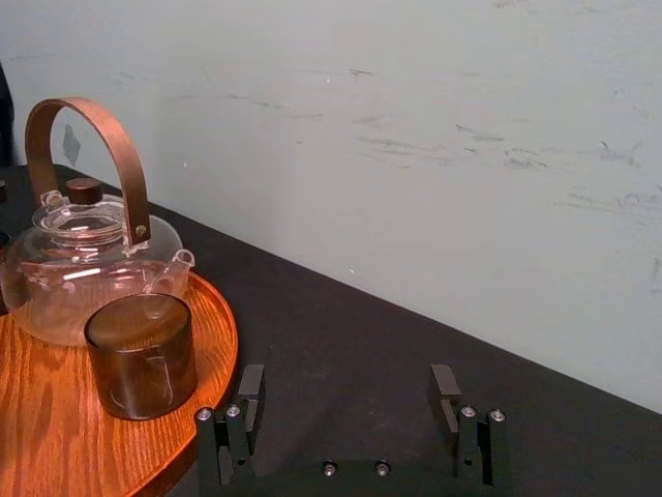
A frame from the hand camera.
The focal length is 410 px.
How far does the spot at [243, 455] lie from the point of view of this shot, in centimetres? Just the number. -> 14.1
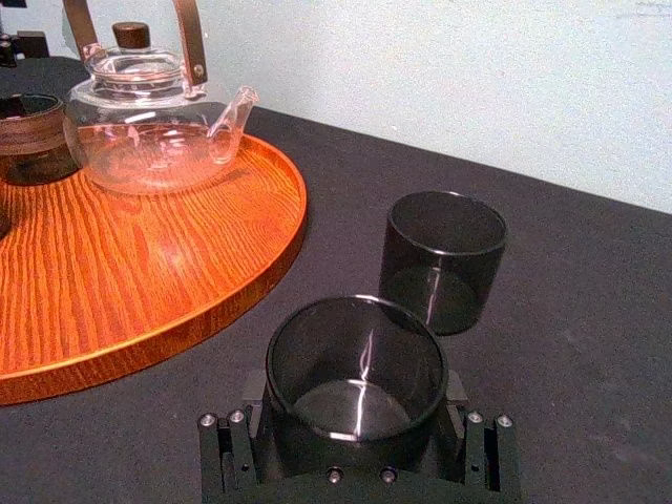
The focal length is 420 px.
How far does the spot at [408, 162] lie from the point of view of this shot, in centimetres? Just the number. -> 42.3
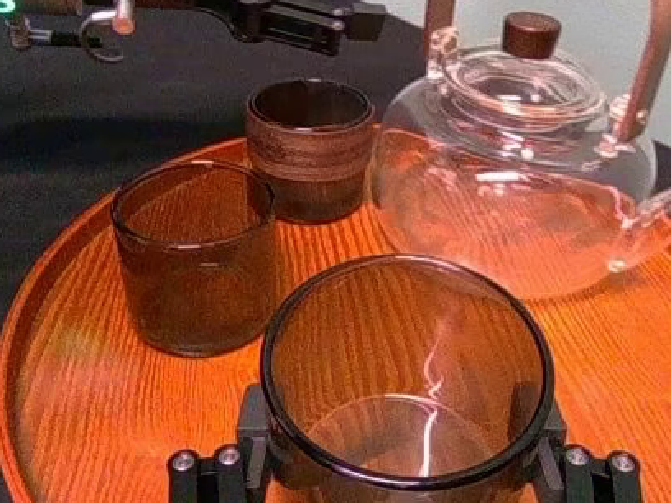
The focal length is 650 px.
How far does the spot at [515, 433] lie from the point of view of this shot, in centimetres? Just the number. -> 17.2
